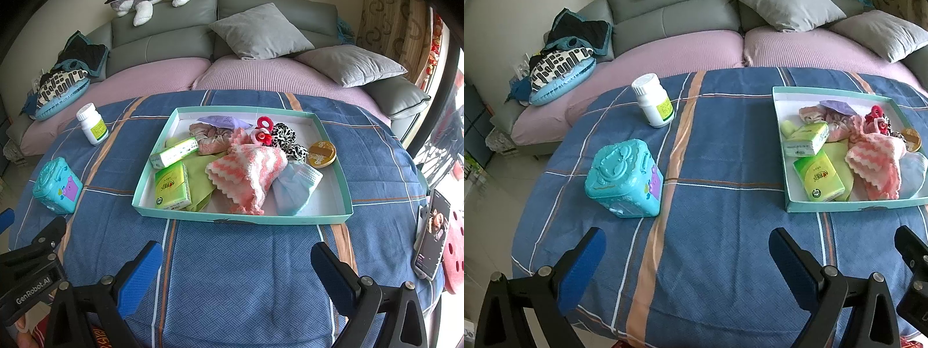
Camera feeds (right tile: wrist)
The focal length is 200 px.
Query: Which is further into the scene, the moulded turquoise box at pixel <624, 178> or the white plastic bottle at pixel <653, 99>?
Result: white plastic bottle
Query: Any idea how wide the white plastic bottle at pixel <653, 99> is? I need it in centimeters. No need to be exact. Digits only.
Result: 6
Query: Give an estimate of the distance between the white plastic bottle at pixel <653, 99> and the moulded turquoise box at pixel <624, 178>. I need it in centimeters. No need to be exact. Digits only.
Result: 19
